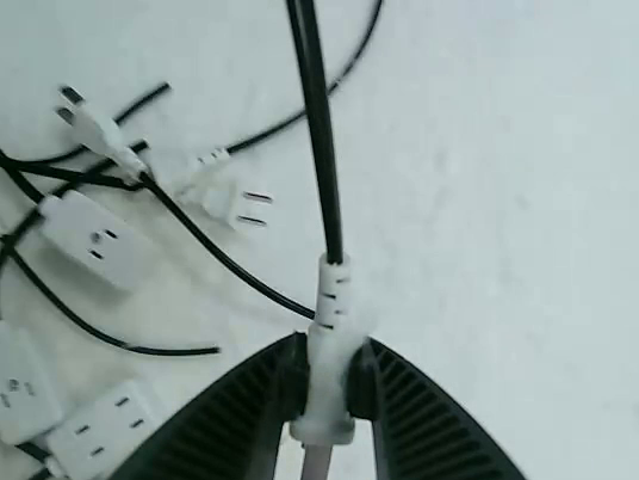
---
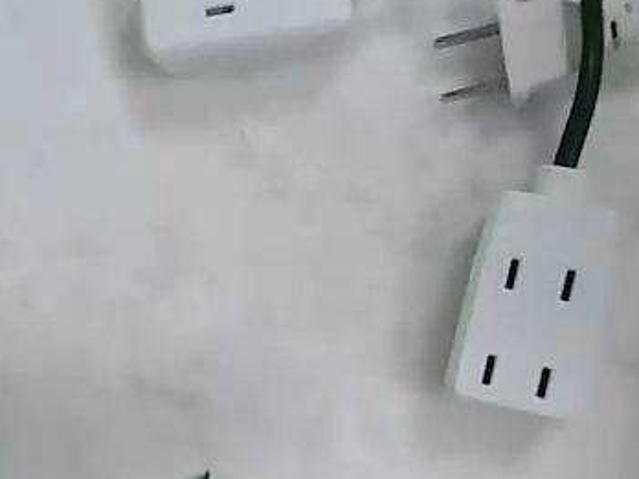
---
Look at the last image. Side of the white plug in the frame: right.
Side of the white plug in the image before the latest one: left.
